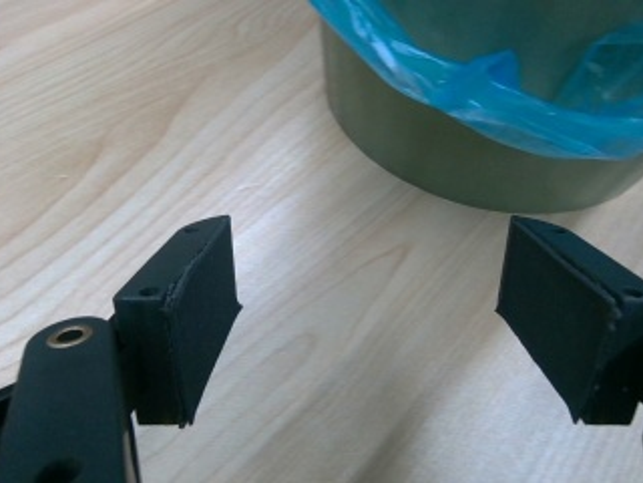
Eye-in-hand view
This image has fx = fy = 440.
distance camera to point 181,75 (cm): 21.7
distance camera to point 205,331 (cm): 8.5
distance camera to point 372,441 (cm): 12.5
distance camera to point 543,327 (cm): 8.6
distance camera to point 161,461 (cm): 12.1
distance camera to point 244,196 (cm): 17.5
